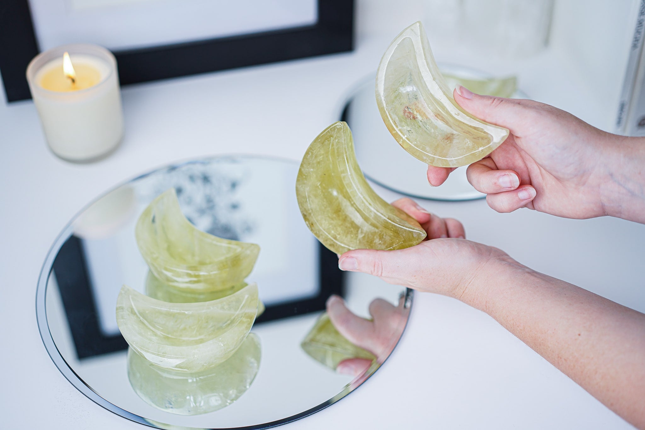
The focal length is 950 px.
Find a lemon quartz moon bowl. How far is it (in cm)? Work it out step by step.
Location: (427, 107)
Edges: (386, 50), (469, 163)
Size in the image = √((469 - 386)² + (163 - 50)²) = 140 px
Actual size ≈ 10.1 cm
Distance = focal length · actual size / size in the image = 950 · 10.1 / 140 = 68.5 cm
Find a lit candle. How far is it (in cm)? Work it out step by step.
Location: (77, 100)
Edges: (63, 46), (93, 158)
Size in the image = √((93 - 63)² + (158 - 46)²) = 116 px
Actual size ≈ 10.0 cm
Distance = focal length · actual size / size in the image = 950 · 10.0 / 116 = 81.9 cm
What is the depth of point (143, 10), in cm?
85.8
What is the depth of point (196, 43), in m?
0.892
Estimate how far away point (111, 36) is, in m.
0.866
